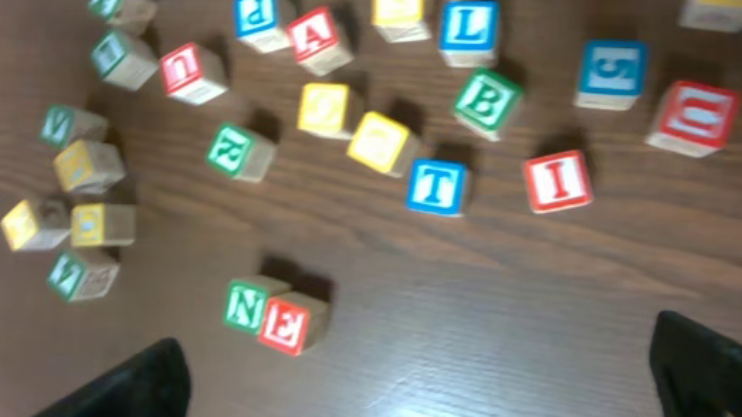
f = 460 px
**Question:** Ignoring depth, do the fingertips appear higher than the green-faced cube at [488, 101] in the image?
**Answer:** no

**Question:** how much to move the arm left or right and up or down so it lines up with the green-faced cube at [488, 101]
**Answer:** right by 5 cm, up by 1 cm

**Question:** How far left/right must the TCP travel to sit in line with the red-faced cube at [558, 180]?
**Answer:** right by 8 cm

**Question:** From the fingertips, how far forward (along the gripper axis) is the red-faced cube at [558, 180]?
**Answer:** 16 cm

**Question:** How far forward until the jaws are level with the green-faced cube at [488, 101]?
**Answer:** 19 cm

